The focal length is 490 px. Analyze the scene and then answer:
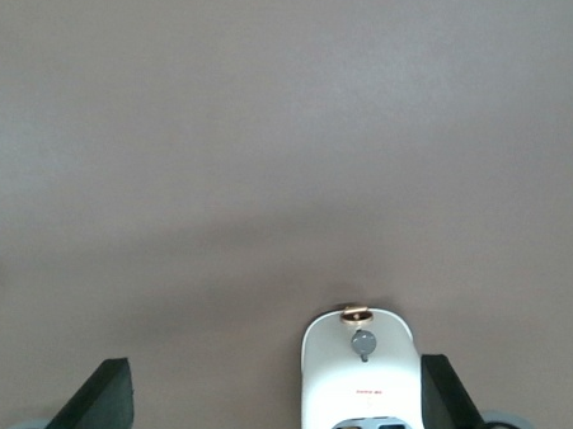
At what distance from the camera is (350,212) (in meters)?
0.60

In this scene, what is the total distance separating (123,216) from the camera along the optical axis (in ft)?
2.07

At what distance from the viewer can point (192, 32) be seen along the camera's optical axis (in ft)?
1.92

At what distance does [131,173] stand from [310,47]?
27.0cm

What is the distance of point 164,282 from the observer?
0.64 m

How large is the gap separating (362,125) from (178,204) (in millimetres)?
249

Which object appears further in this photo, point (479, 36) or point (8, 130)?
point (8, 130)

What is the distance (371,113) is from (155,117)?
0.866ft

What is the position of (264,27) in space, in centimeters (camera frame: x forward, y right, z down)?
(57.7, -2.6, -22.4)

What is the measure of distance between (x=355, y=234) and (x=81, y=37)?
1.352ft

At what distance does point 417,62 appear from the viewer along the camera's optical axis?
56.8 cm

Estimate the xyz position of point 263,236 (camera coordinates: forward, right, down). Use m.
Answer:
(0.620, -0.028, 0.027)

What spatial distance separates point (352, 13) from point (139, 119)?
28.9 cm

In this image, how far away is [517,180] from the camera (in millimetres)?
581

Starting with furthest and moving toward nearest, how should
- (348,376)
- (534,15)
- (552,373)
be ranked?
(552,373) → (534,15) → (348,376)

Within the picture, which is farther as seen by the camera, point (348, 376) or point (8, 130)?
point (8, 130)

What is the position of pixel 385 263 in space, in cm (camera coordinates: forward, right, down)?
(61.2, 12.4, 6.0)

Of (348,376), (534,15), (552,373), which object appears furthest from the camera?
(552,373)

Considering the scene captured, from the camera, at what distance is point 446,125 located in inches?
22.74

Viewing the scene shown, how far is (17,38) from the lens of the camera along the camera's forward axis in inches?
23.78

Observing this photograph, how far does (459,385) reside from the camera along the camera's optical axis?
0.432 feet

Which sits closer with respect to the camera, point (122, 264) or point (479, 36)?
point (479, 36)

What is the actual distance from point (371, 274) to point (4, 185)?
479 millimetres
